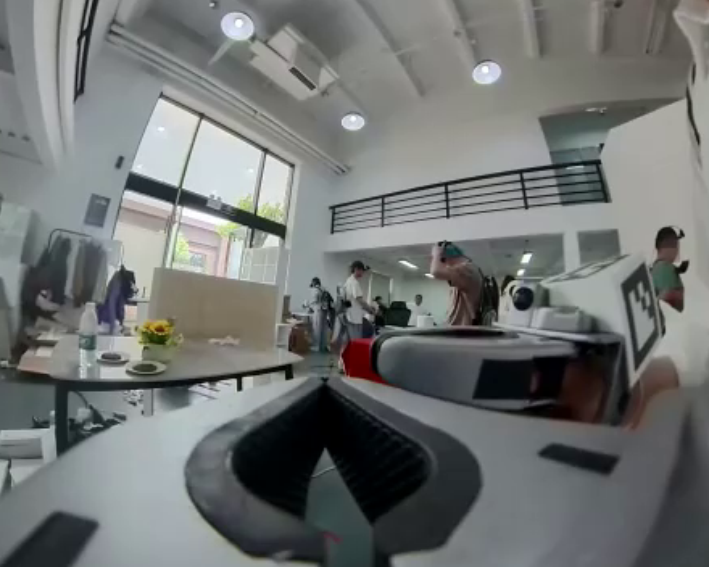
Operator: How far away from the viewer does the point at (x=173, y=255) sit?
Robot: ~3.44m
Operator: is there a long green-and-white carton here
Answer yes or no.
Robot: no
